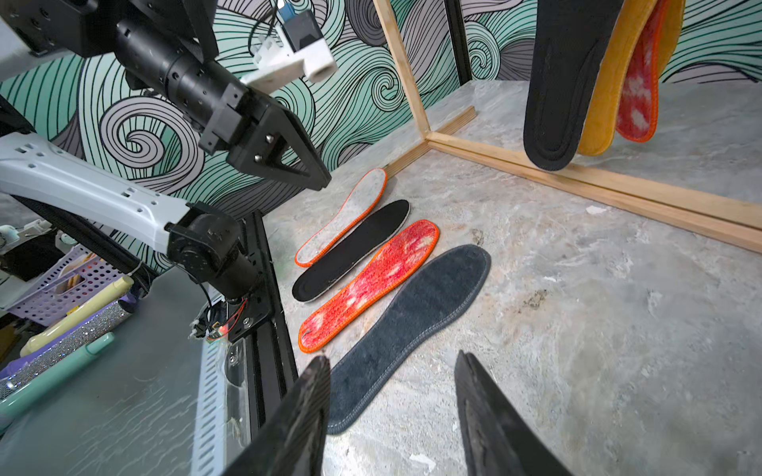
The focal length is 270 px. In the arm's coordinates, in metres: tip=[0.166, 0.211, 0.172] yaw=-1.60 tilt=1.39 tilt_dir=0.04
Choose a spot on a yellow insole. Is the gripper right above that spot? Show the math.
Yellow insole: pixel (606, 104)
Going straight down, the gripper lands: below the image
Gap right in the image ≈ 0.226 m
Gap up in the image ≈ 0.266 m
Image right, in the arm's axes = (cos(yaw), sin(yaw)) = (cos(-1.60), sin(-1.60)) = (-0.029, -1.000)
Image up, in the arm's axes = (-sin(yaw), cos(yaw)) = (1.000, -0.029)
Move = gap right * image right + gap up * image up = 0.226 * (-0.029, -1.000) + 0.266 * (1.000, -0.029) = (0.259, -0.234) m
Goal = tip + move = (0.166, 0.211) + (0.259, -0.234) = (0.425, -0.023) m
Distance to move = sqrt(0.259^2 + (-0.234)^2) = 0.349 m
Lined up (within 0.02 m)? 0.349 >= 0.02, so no
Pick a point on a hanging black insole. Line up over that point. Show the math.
Hanging black insole: pixel (564, 82)
Going straight down, the gripper lands: below the image
Gap right in the image ≈ 0.177 m
Gap up in the image ≈ 0.251 m
Image right, in the arm's axes = (cos(yaw), sin(yaw)) = (cos(-1.60), sin(-1.60)) = (-0.029, -1.000)
Image up, in the arm's axes = (-sin(yaw), cos(yaw)) = (1.000, -0.029)
Move = gap right * image right + gap up * image up = 0.177 * (-0.029, -1.000) + 0.251 * (1.000, -0.029) = (0.246, -0.184) m
Goal = tip + move = (0.166, 0.211) + (0.246, -0.184) = (0.412, 0.027) m
Distance to move = sqrt(0.246^2 + (-0.184)^2) = 0.307 m
Lined up to begin with (within 0.02 m)? 0.307 >= 0.02, so no
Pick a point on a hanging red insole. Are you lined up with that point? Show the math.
Hanging red insole: pixel (637, 90)
Going straight down, the gripper lands: below the image
Gap right in the image ≈ 0.275 m
Gap up in the image ≈ 0.292 m
Image right, in the arm's axes = (cos(yaw), sin(yaw)) = (cos(-1.60), sin(-1.60)) = (-0.029, -1.000)
Image up, in the arm's axes = (-sin(yaw), cos(yaw)) = (1.000, -0.029)
Move = gap right * image right + gap up * image up = 0.275 * (-0.029, -1.000) + 0.292 * (1.000, -0.029) = (0.284, -0.283) m
Goal = tip + move = (0.166, 0.211) + (0.284, -0.283) = (0.450, -0.072) m
Distance to move = sqrt(0.284^2 + (-0.283)^2) = 0.401 m
Lined up (within 0.02 m)? 0.401 >= 0.02, so no
